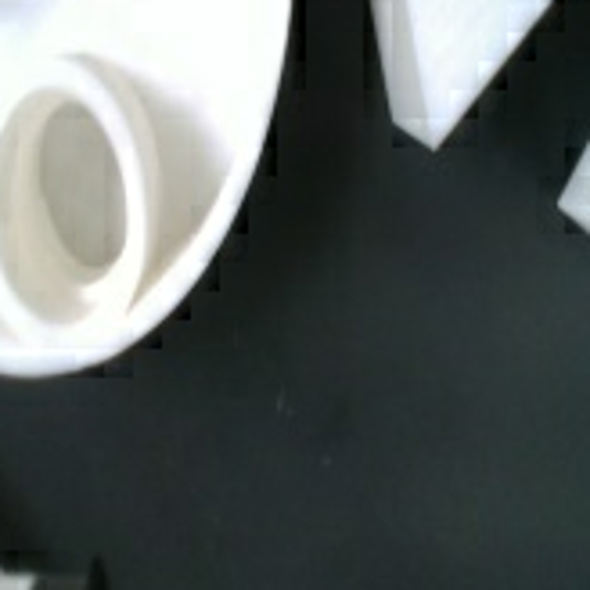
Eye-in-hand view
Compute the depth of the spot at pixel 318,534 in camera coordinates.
about 15.6cm
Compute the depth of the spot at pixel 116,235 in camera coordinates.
about 13.4cm
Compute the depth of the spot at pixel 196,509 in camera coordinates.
about 15.3cm
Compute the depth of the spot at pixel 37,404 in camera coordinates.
about 14.6cm
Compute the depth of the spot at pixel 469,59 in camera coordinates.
about 10.5cm
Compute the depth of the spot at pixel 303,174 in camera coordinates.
about 14.2cm
